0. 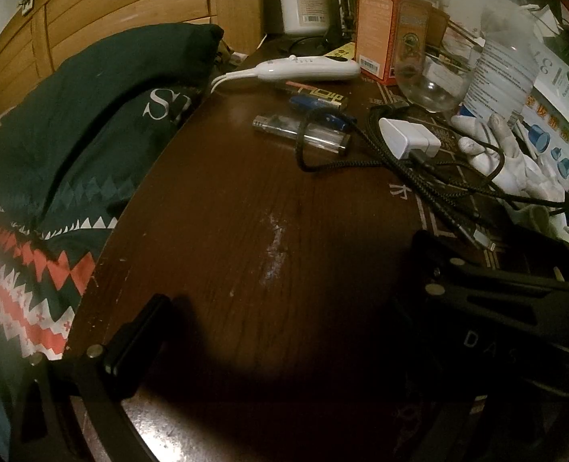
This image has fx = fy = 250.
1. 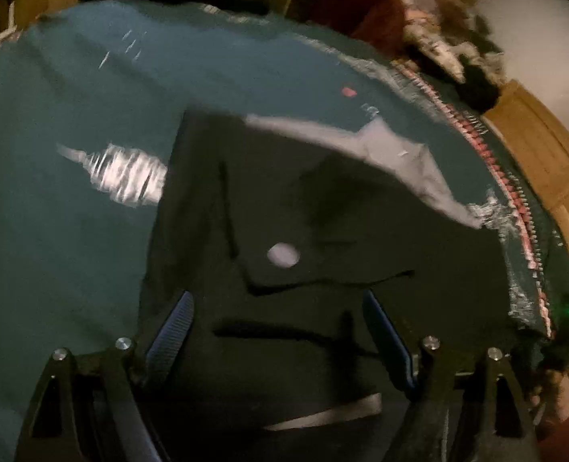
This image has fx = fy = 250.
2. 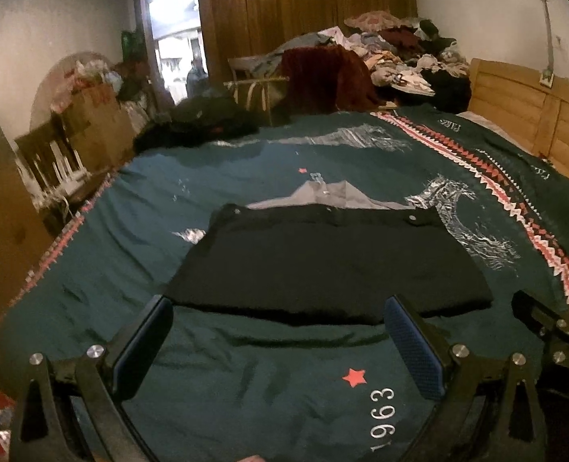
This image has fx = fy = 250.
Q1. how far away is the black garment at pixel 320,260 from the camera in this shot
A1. I'd estimate 0.402 meters.

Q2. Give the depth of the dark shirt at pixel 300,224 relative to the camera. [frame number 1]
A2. The camera is 0.143 meters from the dark shirt at pixel 300,224.

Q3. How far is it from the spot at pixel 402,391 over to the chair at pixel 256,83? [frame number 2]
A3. Looks like 1.236 meters.

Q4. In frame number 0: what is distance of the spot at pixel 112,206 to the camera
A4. About 0.177 meters from the camera.

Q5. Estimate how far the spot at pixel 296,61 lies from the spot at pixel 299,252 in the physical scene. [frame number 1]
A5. ~0.361 meters

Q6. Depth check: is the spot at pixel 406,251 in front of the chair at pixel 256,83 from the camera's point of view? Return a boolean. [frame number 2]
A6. True

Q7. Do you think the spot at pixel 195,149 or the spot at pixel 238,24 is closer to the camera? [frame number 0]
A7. That's the spot at pixel 195,149.

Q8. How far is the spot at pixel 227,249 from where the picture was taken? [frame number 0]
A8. Estimated at 0.130 meters.

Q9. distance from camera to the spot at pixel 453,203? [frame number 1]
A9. It's about 0.306 meters away.

